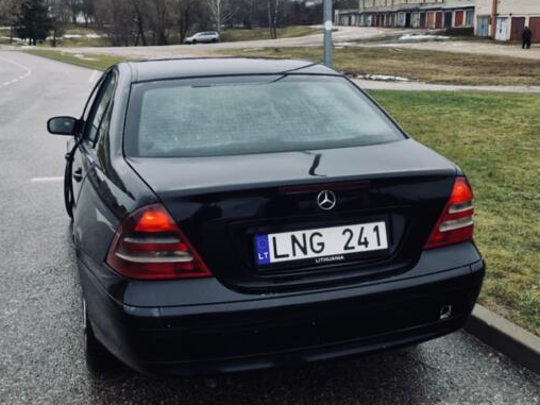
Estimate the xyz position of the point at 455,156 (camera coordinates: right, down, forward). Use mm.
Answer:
(2326, -574, 8223)

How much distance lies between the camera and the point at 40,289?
14.2 feet

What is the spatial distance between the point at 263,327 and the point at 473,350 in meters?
1.54

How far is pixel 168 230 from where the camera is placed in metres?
2.46

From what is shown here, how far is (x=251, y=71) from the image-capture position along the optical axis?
372 centimetres

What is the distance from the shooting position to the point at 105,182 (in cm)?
290

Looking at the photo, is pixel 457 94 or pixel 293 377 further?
pixel 457 94

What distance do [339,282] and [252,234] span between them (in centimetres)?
42

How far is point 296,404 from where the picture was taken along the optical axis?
296 centimetres

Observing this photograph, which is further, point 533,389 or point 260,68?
point 260,68

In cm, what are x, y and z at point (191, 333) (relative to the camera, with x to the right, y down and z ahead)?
(-30, 49, 244)

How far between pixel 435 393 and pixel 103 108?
2.43 m

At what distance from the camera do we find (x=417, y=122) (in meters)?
11.4

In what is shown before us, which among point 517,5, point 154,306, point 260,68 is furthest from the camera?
point 517,5

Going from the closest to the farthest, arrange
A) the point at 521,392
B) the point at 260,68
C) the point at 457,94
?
the point at 521,392 → the point at 260,68 → the point at 457,94

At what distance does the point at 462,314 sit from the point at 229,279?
1.10 meters

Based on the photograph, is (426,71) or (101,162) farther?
(426,71)

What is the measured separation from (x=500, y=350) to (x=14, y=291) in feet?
9.98

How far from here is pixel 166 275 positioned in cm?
249

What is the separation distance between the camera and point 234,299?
2.48 m

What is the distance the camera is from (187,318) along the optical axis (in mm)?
2427

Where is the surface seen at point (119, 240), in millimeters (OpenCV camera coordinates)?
(-600, 153, 2562)

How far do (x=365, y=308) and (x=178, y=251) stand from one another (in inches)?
31.1
